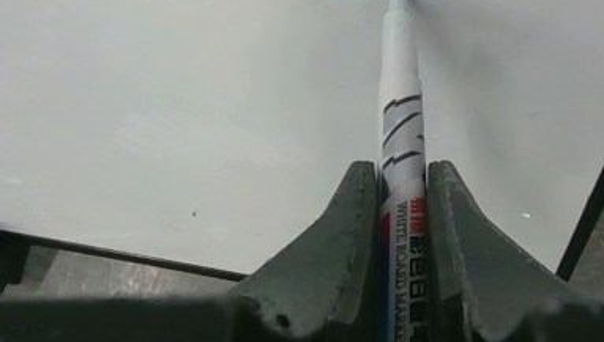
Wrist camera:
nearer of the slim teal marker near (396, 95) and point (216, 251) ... slim teal marker near (396, 95)
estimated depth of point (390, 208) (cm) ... 11.3
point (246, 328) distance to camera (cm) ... 3.5
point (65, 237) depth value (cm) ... 29.8
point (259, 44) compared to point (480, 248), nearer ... point (480, 248)
